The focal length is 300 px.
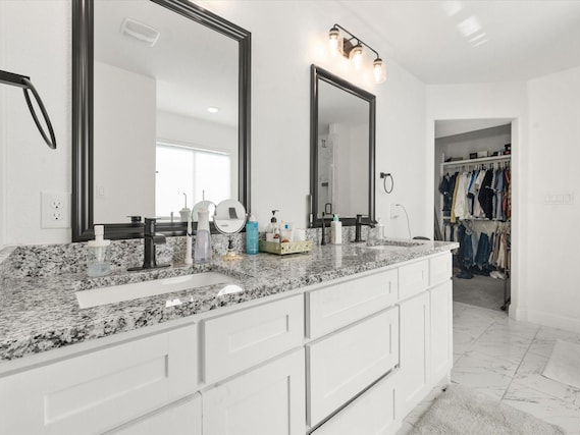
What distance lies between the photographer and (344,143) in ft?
6.99

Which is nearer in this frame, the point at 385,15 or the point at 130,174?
the point at 130,174

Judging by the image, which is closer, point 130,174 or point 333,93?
point 130,174

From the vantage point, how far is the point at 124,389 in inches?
24.0

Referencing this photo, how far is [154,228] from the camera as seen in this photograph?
113 centimetres

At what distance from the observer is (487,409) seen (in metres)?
1.69

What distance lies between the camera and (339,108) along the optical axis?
2.12m

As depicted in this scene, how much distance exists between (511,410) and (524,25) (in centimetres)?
257

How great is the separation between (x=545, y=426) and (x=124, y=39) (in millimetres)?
2688

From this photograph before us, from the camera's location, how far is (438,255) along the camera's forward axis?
72.6 inches

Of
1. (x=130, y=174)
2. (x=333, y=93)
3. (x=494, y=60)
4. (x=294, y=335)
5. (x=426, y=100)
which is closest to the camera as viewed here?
(x=294, y=335)

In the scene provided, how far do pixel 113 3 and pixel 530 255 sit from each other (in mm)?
3981

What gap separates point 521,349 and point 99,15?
3486 mm

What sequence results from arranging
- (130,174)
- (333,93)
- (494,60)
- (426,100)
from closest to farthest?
1. (130,174)
2. (333,93)
3. (494,60)
4. (426,100)

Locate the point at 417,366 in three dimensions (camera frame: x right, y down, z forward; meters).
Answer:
(0.68, 0.79, 1.59)

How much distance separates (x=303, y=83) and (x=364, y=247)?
1094mm

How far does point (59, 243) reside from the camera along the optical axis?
101 cm

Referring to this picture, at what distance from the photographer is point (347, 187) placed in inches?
85.2

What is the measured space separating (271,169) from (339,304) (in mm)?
863

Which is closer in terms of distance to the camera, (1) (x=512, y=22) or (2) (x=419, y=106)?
(1) (x=512, y=22)

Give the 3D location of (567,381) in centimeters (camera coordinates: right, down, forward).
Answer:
(185, 109, 199)

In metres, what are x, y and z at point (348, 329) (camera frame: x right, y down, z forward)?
(0.22, 0.43, 1.14)

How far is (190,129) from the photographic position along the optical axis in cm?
138
